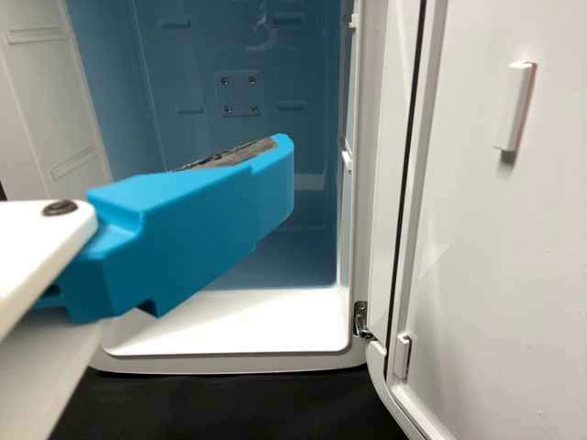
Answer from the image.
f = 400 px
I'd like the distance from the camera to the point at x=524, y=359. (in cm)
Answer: 18.5 cm.
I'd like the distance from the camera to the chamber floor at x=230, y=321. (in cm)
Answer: 37.2 cm.
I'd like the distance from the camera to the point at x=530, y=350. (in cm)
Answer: 18.1 cm.
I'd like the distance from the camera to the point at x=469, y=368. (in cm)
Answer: 22.1 cm.
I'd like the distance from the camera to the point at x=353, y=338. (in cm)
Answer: 32.9 cm.
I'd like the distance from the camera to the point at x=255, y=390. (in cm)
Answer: 33.8 cm.
